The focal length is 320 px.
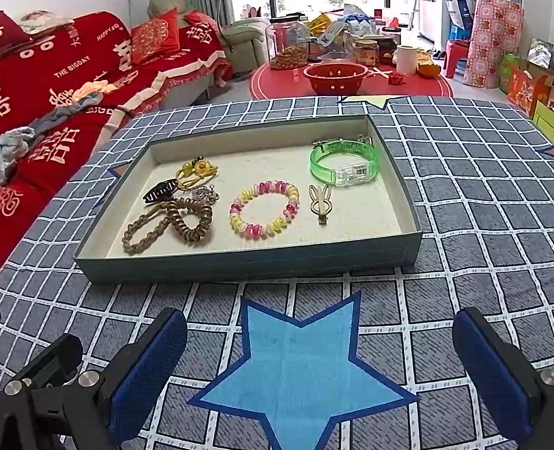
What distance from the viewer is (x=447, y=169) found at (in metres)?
0.30

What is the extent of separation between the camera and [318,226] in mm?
269

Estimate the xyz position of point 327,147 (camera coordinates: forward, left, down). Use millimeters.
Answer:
(350, -56, -88)

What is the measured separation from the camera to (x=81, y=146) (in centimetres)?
95.1

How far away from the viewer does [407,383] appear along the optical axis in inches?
6.25

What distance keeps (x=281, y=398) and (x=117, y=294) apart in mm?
169

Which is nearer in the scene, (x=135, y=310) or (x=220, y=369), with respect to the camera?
(x=220, y=369)

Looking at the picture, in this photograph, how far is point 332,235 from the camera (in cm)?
25.8

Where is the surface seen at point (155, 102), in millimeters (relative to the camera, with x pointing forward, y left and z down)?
(1359, 598, -576)

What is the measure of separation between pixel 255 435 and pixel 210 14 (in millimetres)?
3592

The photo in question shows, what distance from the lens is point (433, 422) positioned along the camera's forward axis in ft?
0.45

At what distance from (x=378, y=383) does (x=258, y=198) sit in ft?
0.67

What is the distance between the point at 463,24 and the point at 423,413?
10.505ft

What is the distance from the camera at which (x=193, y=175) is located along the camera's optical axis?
1.187 ft

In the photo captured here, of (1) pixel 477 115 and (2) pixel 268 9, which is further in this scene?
(2) pixel 268 9

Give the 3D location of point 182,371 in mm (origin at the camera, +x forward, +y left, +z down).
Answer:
(189, 66, 97)

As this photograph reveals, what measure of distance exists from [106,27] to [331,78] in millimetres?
1960

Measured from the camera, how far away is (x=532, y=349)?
0.15 metres

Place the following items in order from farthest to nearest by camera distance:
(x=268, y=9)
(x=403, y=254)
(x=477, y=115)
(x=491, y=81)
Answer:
(x=268, y=9)
(x=491, y=81)
(x=477, y=115)
(x=403, y=254)

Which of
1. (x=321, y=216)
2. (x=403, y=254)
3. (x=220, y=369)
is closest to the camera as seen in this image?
(x=220, y=369)

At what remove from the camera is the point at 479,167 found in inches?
11.91

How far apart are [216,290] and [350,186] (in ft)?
0.54

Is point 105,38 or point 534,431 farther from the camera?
point 105,38
